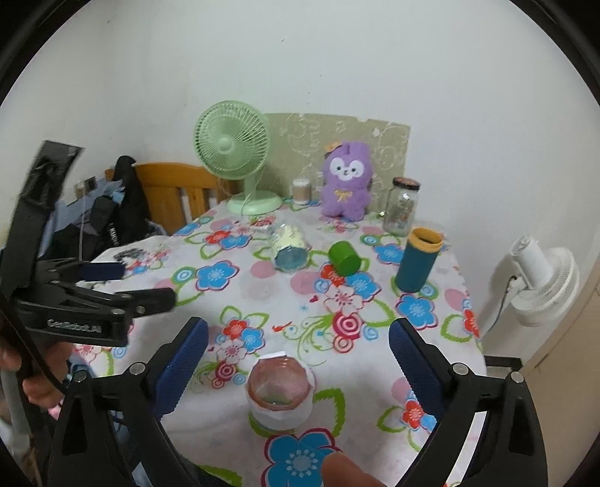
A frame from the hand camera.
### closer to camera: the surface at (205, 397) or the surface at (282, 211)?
surface at (205, 397)

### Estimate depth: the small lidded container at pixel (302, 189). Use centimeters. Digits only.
68.3

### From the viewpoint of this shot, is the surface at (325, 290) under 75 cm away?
Yes

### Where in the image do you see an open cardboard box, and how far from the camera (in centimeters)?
Not in frame

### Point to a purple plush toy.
(347, 180)

